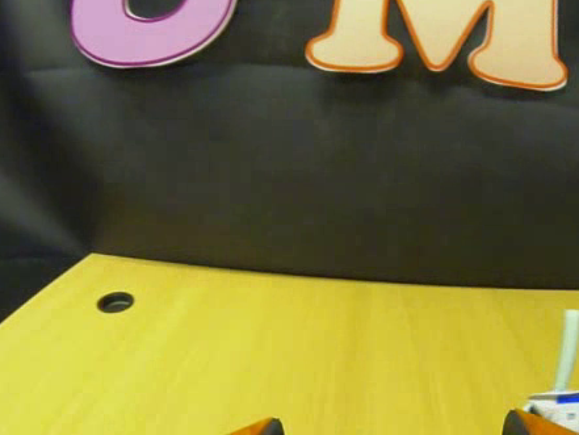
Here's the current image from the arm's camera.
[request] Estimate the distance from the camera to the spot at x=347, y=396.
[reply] 36.1 centimeters
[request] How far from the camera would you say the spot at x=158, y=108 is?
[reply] 52.5 centimeters
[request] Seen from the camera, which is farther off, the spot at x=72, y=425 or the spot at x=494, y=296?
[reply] the spot at x=494, y=296
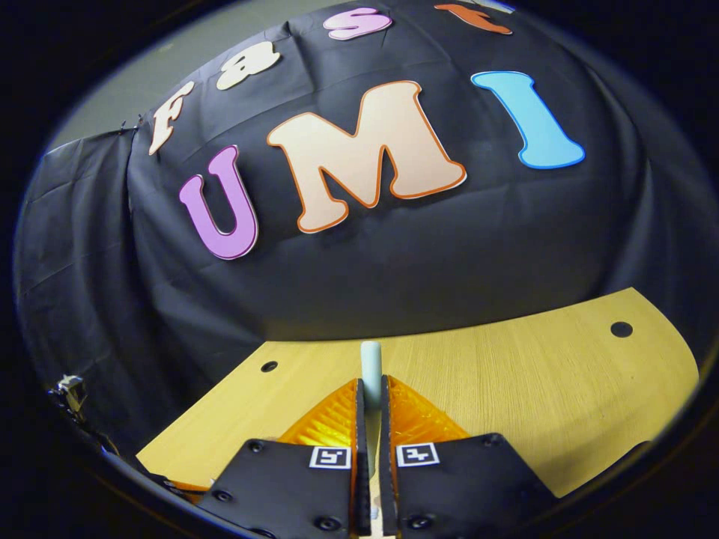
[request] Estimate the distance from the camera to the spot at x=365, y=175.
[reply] 43.2 centimeters
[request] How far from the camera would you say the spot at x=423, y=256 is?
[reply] 46.1 centimeters
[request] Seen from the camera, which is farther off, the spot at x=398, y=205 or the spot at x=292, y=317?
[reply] the spot at x=292, y=317
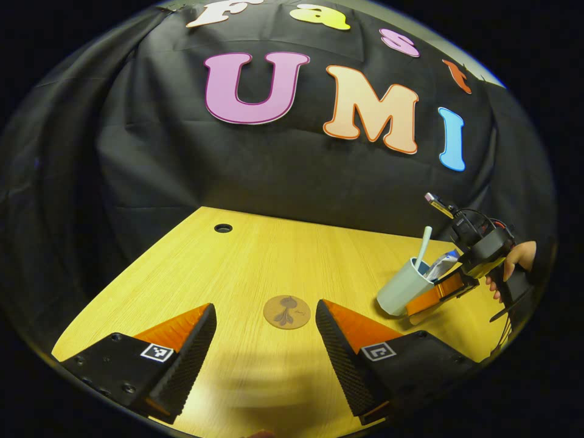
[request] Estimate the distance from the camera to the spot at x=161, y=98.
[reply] 39.3 centimeters
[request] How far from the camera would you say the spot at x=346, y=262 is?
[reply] 46.9 centimeters
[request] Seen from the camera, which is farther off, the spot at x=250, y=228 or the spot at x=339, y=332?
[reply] the spot at x=250, y=228
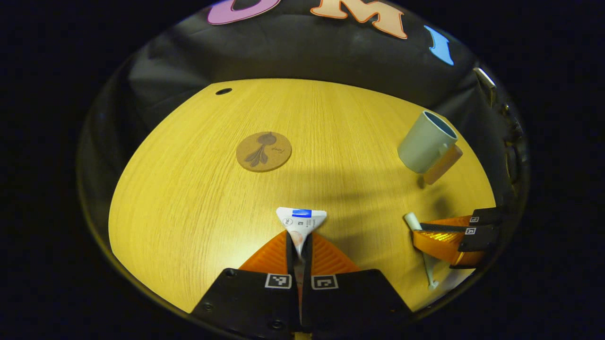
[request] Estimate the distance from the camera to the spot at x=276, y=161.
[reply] 20.2 centimeters
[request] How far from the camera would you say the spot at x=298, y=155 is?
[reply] 21.3 centimeters
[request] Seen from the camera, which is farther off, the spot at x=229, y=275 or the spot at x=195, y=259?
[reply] the spot at x=195, y=259
